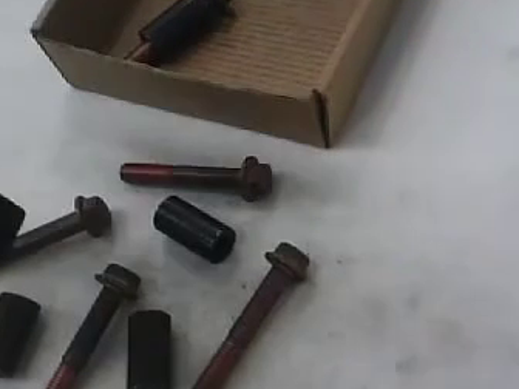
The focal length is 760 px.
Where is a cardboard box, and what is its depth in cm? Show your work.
Location: (187, 90)
Edge pixels: (36, 40), (382, 40)
Apparent size = 382 − 36 = 346 px
True size ≈ 16.2 cm
Distance from the camera = focal length × true size ÷ apparent size = 760 × 16.2 ÷ 346 = 35.6 cm
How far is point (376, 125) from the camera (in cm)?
34.8
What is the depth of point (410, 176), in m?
0.333
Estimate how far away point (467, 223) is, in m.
0.318
